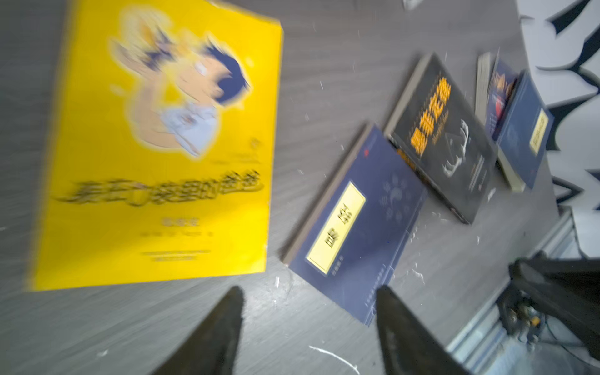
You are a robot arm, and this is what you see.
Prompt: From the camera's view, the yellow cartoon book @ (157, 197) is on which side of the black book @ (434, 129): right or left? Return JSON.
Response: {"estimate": "left"}

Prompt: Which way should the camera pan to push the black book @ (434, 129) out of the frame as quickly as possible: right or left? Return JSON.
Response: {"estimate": "left"}

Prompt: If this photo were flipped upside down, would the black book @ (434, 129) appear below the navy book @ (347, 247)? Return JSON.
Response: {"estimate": "yes"}

